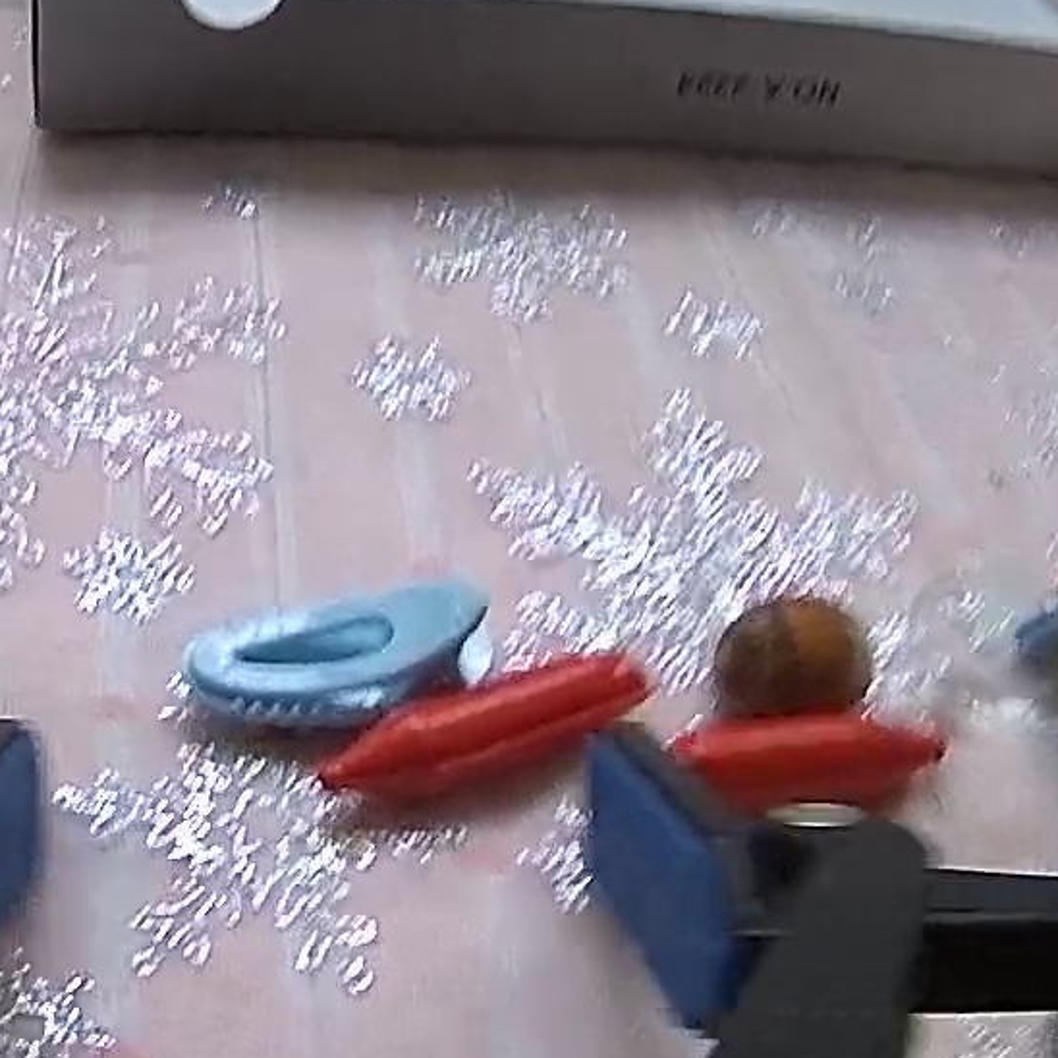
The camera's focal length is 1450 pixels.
[request] Were the wrist camera rolled upside down about its lens axis, would the blue clip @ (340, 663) show up to the left or right of the brown nut @ (792, 653)?
[reply] right
[request] Sweeping the blue clip closer to the brown nut @ (792, 653): fingers go on which side of the blue clip, right or left, in the camera view?
[reply] left
